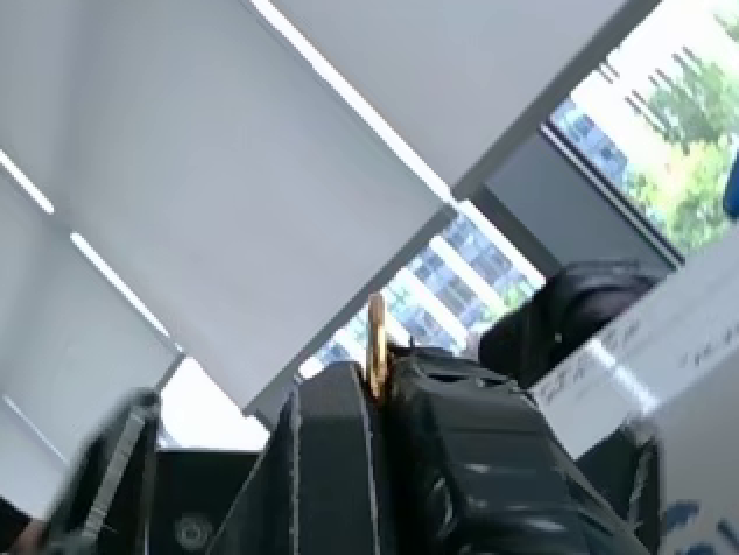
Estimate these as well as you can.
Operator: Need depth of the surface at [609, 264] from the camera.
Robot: 102.0 cm.
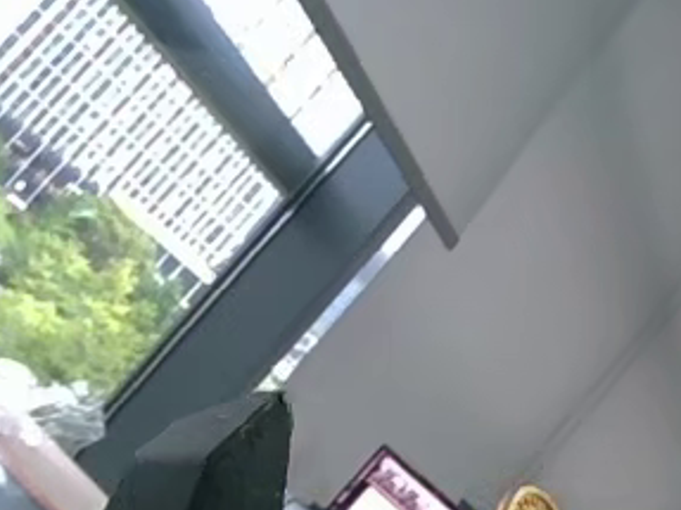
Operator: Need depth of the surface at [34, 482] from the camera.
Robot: 67.4 cm.
